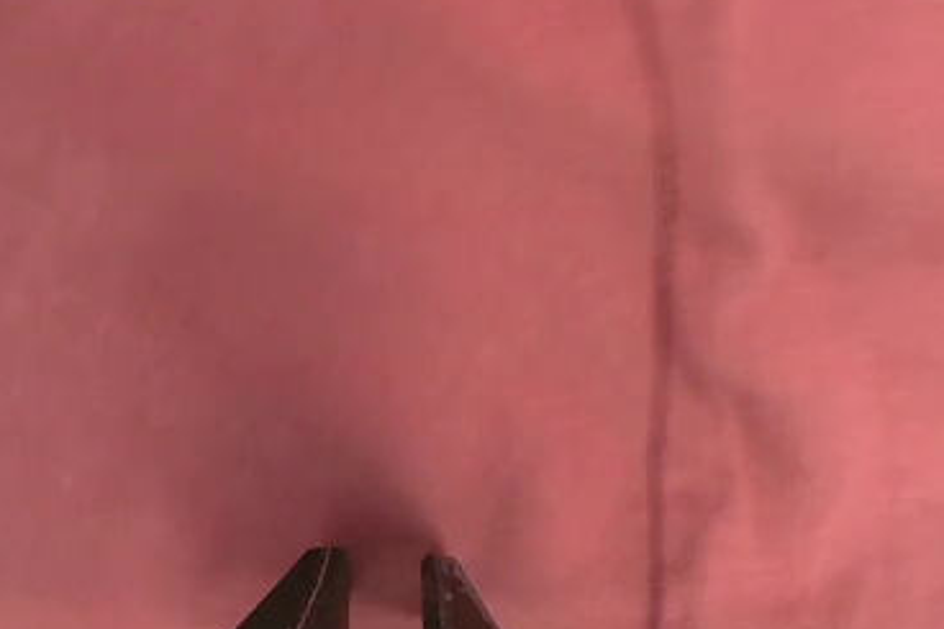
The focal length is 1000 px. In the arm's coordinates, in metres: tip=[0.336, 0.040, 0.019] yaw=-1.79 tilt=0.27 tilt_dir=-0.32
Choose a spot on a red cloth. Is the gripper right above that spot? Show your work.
Red cloth: pixel (139, 188)
Where the gripper would land: (382, 527)
Gap right in the picture ~ -0.029 m
Gap up in the picture ~ 0.056 m
Picture right, in the arm's axes = (cos(yaw), sin(yaw)) = (cos(-1.79), sin(-1.79)) = (-0.217, -0.976)
Picture up, in the arm's axes = (-sin(yaw), cos(yaw)) = (0.976, -0.217)
Move = gap right * picture right + gap up * picture up = -0.029 * (-0.217, -0.976) + 0.056 * (0.976, -0.217) = (0.061, 0.016) m
New position = tip + move = (0.336, 0.040) + (0.061, 0.016) = (0.397, 0.056) m
Length of the move = sqrt(0.061**2 + 0.016**2) = 0.063 m
Lined up (within 0.02 m)? 0.063 >= 0.02, so no
